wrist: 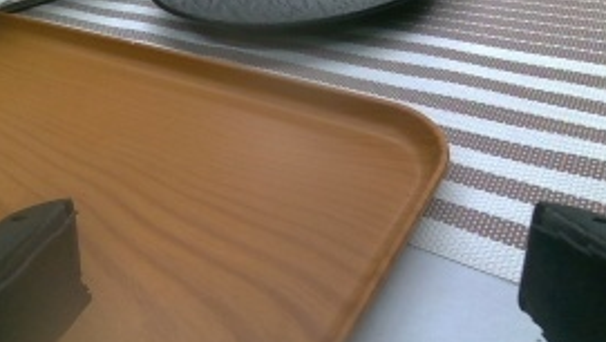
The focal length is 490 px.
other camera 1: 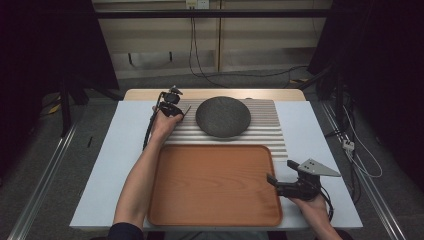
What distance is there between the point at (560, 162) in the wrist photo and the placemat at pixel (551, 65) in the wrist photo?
74 millimeters

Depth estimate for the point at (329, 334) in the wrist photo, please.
143 millimeters

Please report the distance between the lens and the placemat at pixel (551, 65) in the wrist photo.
251 millimeters

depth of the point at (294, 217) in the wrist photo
178 millimeters

